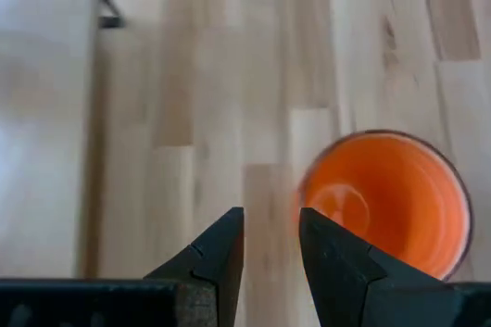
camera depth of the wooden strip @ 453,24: 27.9 cm
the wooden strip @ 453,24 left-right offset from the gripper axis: right: 18.2 cm
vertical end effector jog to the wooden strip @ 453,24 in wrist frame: up: 8.8 cm
